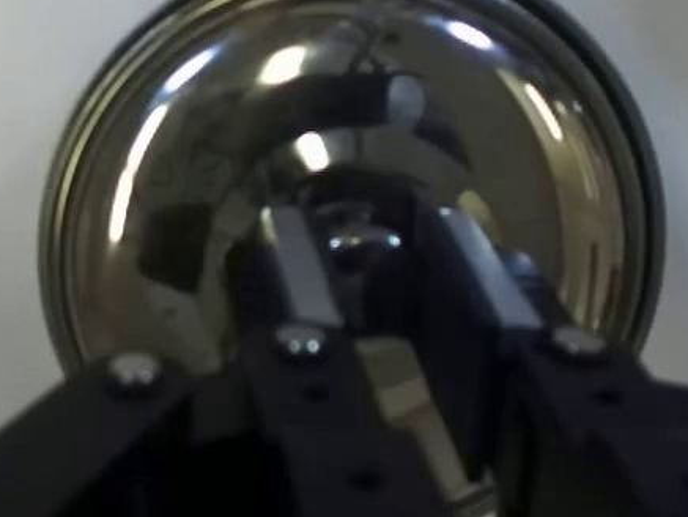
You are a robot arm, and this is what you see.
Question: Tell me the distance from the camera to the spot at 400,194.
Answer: About 18.2 cm.

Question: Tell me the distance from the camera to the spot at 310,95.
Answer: About 18.1 cm.

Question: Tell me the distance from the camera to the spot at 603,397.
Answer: About 12.6 cm.

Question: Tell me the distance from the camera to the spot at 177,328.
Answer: About 18.6 cm.

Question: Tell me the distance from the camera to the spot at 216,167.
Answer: About 18.1 cm.

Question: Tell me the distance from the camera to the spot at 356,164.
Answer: About 18.3 cm.

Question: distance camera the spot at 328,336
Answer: About 13.2 cm.

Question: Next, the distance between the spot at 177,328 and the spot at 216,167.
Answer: About 2.7 cm.

